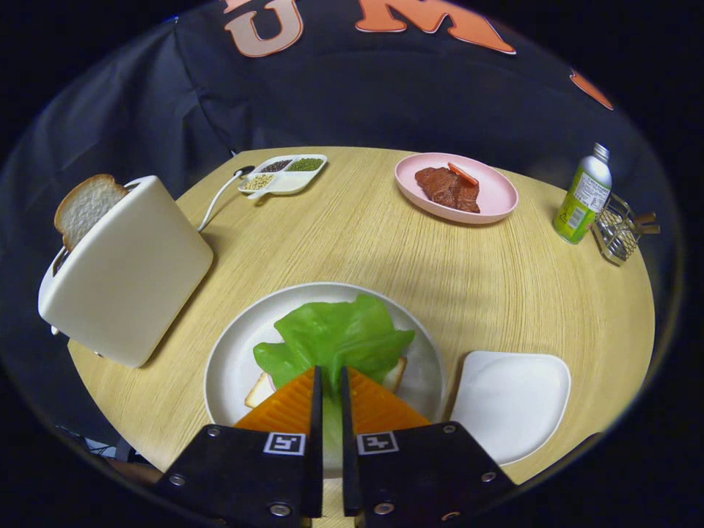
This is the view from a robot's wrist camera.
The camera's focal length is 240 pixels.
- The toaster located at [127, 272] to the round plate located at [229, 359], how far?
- It comes to 146 mm.
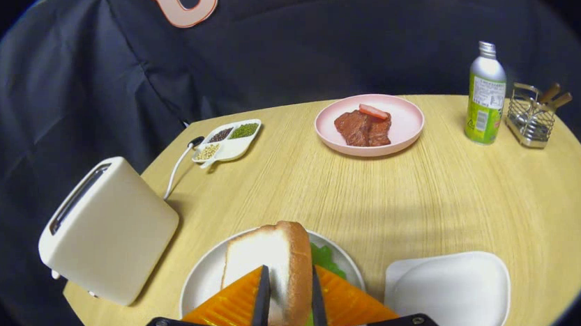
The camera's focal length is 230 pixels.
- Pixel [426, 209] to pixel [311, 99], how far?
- It comes to 565 mm.
